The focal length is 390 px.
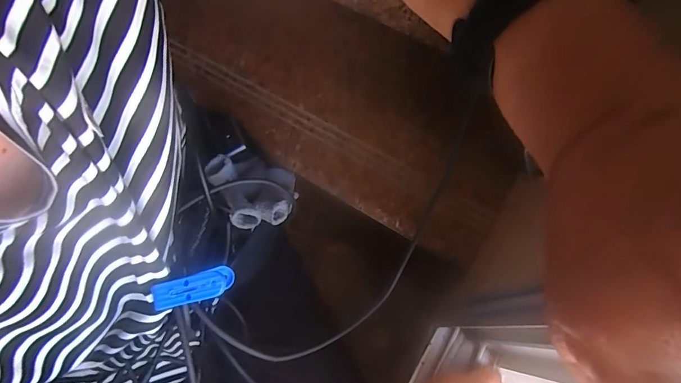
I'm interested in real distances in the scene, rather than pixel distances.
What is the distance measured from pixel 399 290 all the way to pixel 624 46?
509mm

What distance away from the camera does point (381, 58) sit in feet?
1.892

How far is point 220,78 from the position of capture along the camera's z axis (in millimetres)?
582

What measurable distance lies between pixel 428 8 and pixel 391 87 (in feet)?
1.216

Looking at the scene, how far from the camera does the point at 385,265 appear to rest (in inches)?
25.46

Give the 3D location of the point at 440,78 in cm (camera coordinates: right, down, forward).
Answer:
(14.1, -16.1, 55.2)

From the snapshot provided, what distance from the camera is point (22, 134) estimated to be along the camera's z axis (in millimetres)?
192

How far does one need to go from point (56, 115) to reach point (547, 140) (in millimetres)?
226

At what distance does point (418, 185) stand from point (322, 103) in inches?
7.20

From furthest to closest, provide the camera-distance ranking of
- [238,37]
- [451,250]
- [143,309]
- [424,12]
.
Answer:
[238,37]
[451,250]
[143,309]
[424,12]

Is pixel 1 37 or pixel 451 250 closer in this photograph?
pixel 1 37

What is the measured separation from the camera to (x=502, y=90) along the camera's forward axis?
6.38 inches

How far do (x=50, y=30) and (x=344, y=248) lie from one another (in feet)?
1.712

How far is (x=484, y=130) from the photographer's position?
521 mm

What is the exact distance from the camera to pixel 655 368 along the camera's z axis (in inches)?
3.05

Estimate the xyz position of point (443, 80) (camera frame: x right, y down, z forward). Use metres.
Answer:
(0.145, -0.158, 0.550)

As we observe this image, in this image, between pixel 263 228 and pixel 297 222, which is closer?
pixel 263 228

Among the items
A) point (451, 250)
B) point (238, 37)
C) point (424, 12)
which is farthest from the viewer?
point (238, 37)

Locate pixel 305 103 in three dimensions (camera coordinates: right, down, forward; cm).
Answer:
(-5.1, -12.7, 56.0)

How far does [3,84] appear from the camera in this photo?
177mm

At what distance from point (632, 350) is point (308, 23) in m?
0.632

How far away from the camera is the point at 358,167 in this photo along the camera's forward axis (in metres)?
0.525
